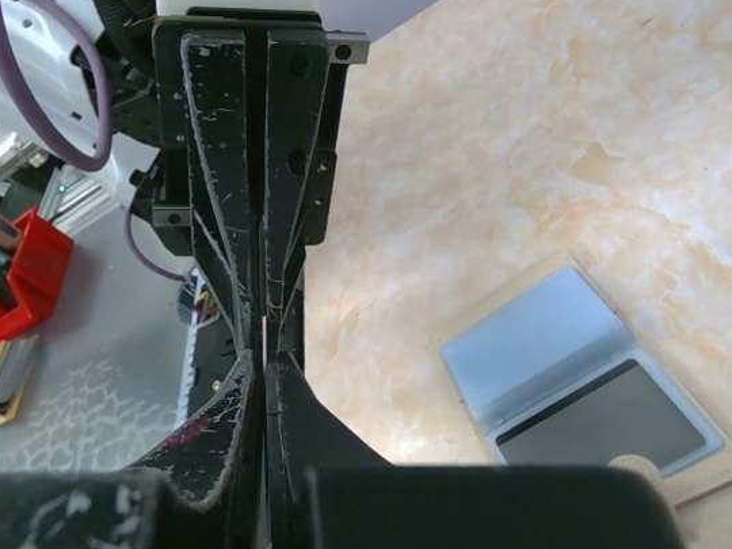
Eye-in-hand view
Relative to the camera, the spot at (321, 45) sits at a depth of 8in.
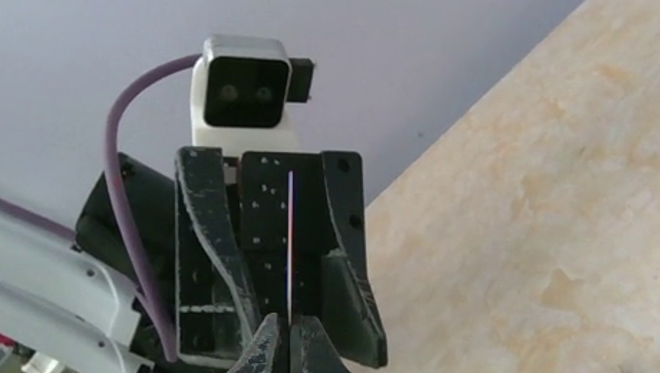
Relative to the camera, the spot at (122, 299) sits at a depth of 16in.
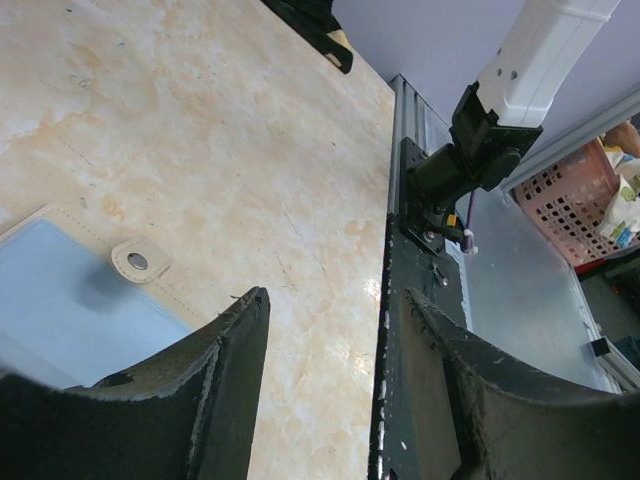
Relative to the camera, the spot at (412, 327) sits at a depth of 5in.
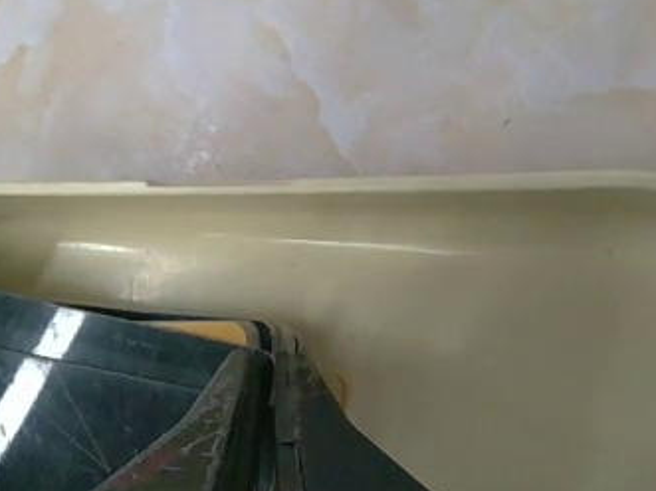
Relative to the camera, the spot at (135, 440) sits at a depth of 6in.
